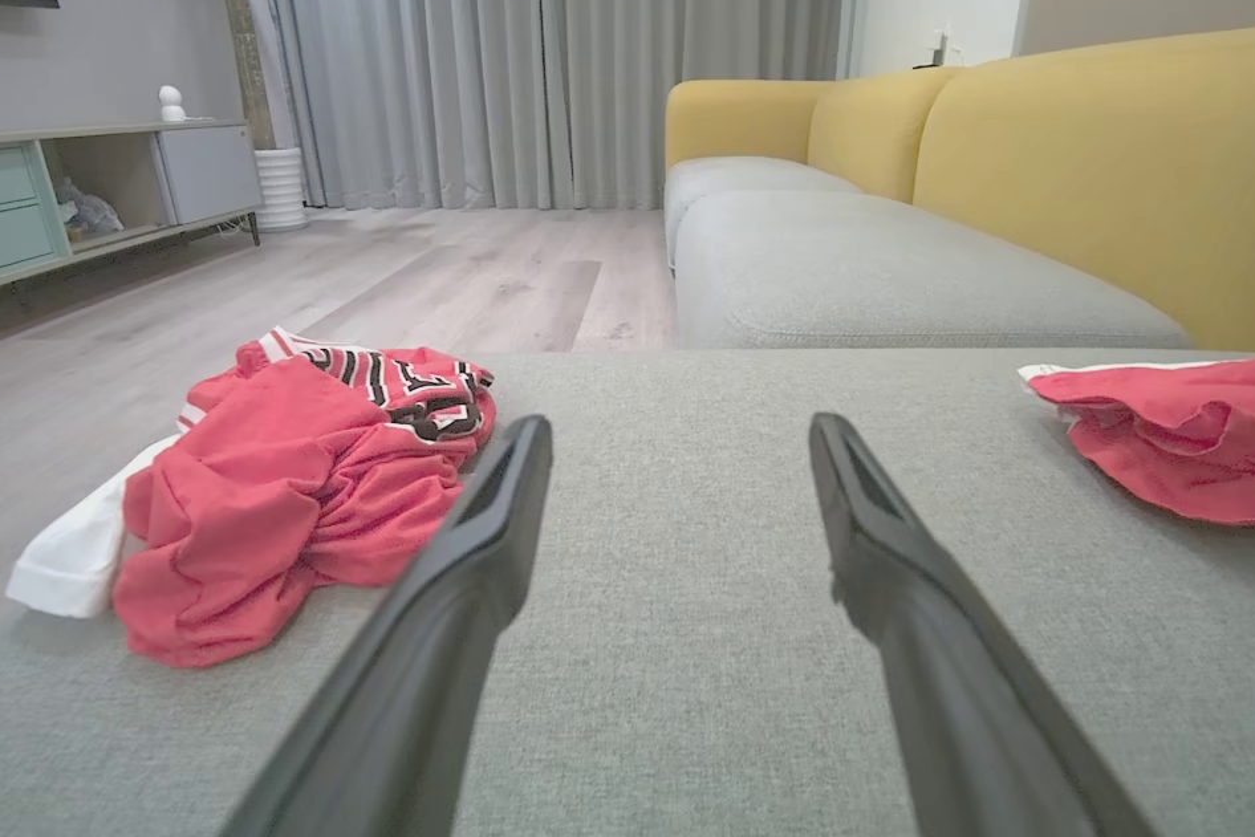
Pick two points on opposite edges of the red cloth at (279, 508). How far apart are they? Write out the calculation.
Real size ≈ 18.4 cm
Opposite edges: (168, 663), (392, 351)
Size in pixels = √((392 - 168)² + (663 - 351)²) = 384 px
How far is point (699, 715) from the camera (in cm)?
21.1
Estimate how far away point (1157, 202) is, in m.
0.85
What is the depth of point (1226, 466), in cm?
27.0
